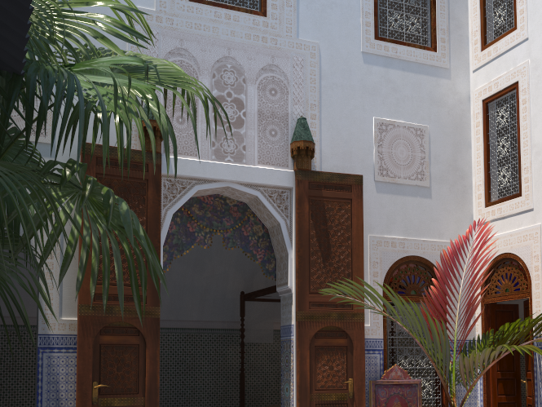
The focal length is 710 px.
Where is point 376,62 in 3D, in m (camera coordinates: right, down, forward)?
(0.91, -1.19, 6.36)

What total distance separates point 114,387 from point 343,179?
244cm

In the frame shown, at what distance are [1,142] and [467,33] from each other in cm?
494

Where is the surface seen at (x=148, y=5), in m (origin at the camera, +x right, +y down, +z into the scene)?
(-0.91, -1.46, 5.68)

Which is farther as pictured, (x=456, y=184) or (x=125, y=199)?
(x=456, y=184)

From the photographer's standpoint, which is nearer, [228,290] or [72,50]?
[72,50]

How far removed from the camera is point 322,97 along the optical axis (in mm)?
6089

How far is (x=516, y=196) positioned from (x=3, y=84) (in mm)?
4278

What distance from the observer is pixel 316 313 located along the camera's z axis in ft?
18.2

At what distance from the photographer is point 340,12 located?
6324 millimetres

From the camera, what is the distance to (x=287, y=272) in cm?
567

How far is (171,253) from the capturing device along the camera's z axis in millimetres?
5613

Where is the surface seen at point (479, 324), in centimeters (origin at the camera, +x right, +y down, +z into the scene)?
(184, 105, 615)

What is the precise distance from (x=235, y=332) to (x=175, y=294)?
84 cm

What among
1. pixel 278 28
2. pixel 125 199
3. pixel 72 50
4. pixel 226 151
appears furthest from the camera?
pixel 278 28

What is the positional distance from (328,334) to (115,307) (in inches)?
65.8

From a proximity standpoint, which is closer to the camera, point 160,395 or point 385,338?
point 385,338

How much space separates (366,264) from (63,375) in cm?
256

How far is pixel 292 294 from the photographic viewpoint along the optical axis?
5631 millimetres

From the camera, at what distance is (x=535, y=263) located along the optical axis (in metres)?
5.61

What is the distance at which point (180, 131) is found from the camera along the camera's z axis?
219 inches

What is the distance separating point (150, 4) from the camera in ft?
18.7

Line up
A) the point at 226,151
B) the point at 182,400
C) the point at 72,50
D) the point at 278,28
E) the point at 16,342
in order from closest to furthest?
1. the point at 72,50
2. the point at 226,151
3. the point at 278,28
4. the point at 16,342
5. the point at 182,400
